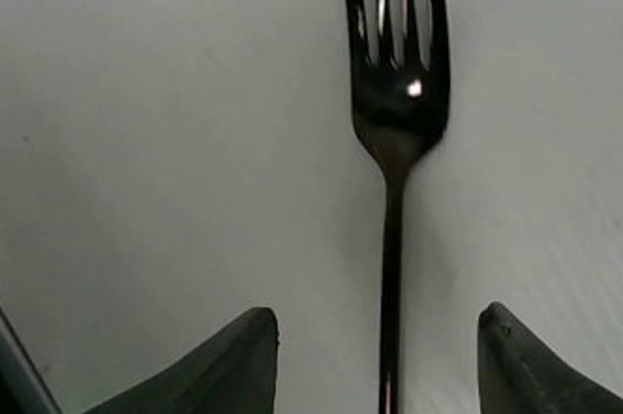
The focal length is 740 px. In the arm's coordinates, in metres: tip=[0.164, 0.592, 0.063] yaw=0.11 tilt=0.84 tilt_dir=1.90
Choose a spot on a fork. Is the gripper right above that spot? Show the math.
Fork: at (400, 90)
Going straight down, the gripper lands at: (410, 299)
Error right in the picture ≈ 0.000 m
Error up in the picture ≈ 0.049 m
Picture right, in the arm's axes = (cos(yaw), sin(yaw)) = (cos(0.11), sin(0.11)) = (0.994, 0.110)
Picture up, in the arm's axes = (-sin(yaw), cos(yaw)) = (-0.110, 0.994)
Move = error right × picture right + error up × picture up = 0.000 × (0.994, 0.110) + 0.049 × (-0.110, 0.994) = (-0.005, 0.049) m
Goal = tip + move = (0.164, 0.592) + (-0.005, 0.049) = (0.159, 0.641) m
Distance to move = √((-0.005)² + 0.049²) = 0.049 m
Lined up (within 0.02 m)? 0.049 ≥ 0.02, so no
